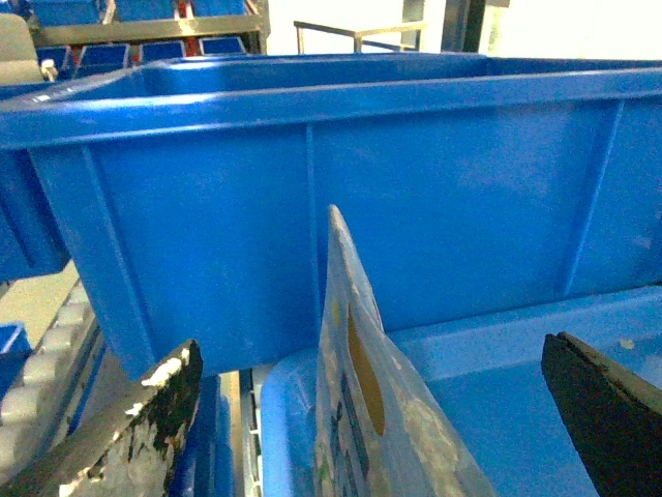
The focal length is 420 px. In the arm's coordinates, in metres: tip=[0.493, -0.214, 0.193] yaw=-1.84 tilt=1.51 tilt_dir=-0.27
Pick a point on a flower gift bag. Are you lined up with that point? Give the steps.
Flower gift bag: pixel (365, 425)
Going straight down, the gripper lands at: (377, 357)
Gap right in the picture ≈ -0.002 m
Gap up in the picture ≈ 0.000 m
Picture right, in the arm's axes = (cos(yaw), sin(yaw)) = (cos(-1.84), sin(-1.84)) = (-0.266, -0.964)
Picture up, in the arm's axes = (-sin(yaw), cos(yaw)) = (0.964, -0.266)
Move = gap right × picture right + gap up × picture up = -0.002 × (-0.266, -0.964) + 0.000 × (0.964, -0.266) = (0.001, 0.002) m
Goal = tip + move = (0.493, -0.214) + (0.001, 0.002) = (0.494, -0.212) m
Distance to move = √(0.001² + 0.002²) = 0.002 m
Lined up (within 0.02 m)? 0.002 < 0.02, so yes
